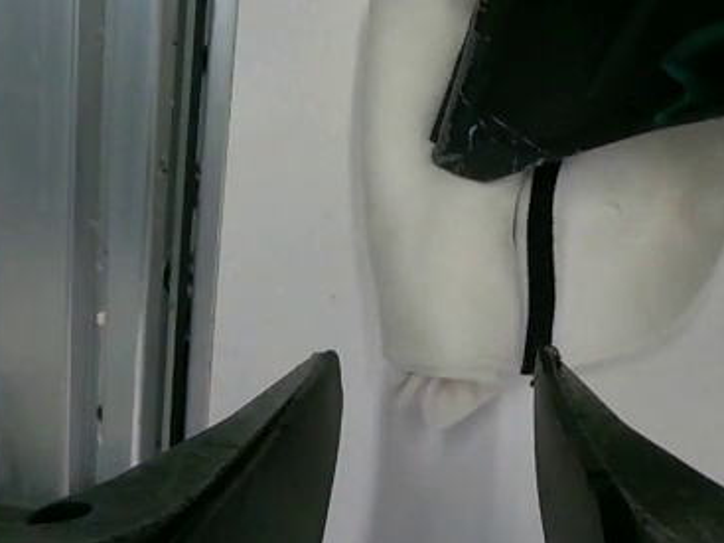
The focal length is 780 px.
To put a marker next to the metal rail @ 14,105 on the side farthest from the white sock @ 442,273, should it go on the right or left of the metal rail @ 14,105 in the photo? left
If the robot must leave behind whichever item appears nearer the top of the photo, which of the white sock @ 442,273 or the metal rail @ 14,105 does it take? the white sock
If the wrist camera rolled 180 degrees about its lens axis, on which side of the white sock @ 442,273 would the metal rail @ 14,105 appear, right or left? right
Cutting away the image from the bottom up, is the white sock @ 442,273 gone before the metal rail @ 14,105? yes
